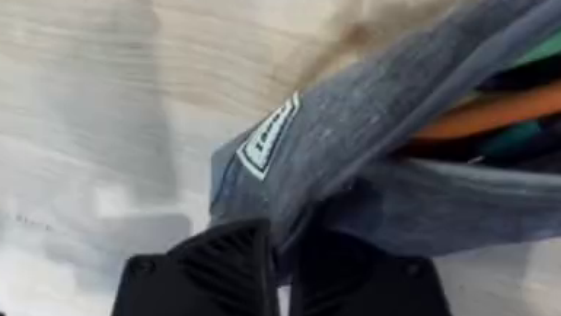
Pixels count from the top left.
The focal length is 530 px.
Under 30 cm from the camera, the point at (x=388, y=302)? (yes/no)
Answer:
Yes.
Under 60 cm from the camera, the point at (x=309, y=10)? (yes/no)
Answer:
Yes.
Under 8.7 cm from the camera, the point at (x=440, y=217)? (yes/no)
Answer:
No.
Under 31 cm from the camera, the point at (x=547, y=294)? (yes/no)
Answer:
Yes.
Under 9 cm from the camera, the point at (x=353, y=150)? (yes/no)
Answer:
No.
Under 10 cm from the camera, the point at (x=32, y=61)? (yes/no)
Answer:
No.
